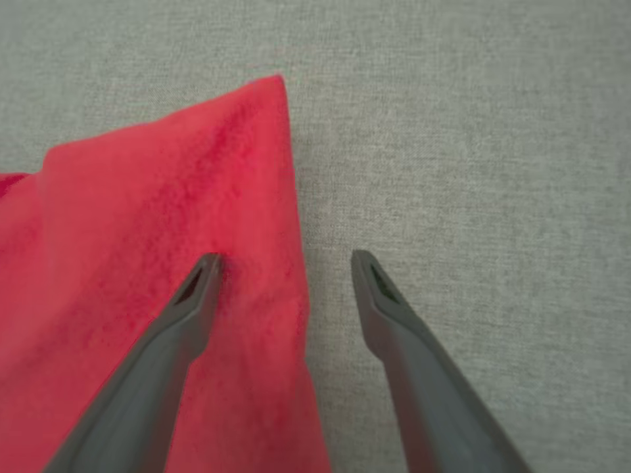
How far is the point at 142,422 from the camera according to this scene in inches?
2.21

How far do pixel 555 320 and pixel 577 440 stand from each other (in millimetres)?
40

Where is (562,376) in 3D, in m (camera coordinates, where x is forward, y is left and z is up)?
(0.123, -0.086, -0.049)

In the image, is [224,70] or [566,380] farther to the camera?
[224,70]

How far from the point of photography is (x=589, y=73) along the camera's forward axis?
15.3cm

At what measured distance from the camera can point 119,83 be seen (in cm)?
16.8

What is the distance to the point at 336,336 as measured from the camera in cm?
12.9

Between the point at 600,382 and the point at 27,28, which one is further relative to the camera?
the point at 27,28

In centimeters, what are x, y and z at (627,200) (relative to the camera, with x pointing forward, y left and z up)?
(13.7, -12.1, 1.4)

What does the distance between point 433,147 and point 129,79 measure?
162mm

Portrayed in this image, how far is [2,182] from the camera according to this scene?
13.1cm

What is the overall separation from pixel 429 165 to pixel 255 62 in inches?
3.96

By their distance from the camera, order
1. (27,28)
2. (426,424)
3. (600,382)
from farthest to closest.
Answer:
(27,28) → (600,382) → (426,424)

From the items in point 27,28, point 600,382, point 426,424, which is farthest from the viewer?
point 27,28

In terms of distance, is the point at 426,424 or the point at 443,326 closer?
the point at 426,424

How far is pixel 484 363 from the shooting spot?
0.410 feet

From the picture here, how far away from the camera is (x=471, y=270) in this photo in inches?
5.22

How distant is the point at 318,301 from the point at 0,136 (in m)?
0.208

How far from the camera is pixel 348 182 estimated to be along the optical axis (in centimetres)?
14.3

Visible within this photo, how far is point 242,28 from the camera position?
0.171 metres

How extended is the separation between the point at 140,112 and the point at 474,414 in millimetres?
184

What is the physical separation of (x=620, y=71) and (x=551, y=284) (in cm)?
10.5

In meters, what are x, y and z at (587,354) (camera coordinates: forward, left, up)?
(0.124, -0.096, -0.042)
